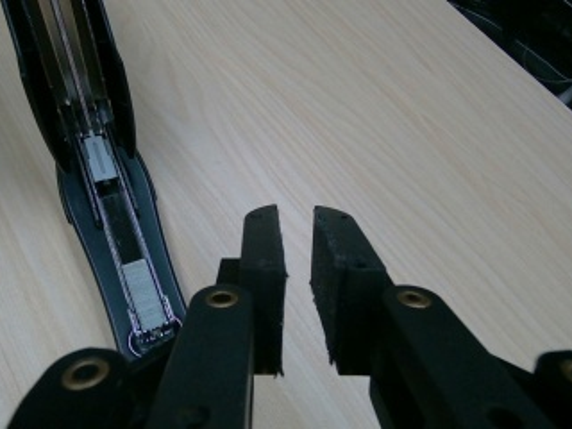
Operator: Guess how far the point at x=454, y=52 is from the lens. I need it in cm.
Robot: Around 41.3 centimeters.
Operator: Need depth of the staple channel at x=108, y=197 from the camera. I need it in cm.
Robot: About 20.3 centimeters from the camera.
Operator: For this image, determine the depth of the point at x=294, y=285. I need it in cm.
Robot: I'd estimate 24.7 centimeters.
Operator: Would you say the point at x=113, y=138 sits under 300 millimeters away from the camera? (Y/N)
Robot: Y
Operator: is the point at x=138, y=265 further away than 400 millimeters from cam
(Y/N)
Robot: N
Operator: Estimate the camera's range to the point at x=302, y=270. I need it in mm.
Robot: 253 millimeters from the camera.
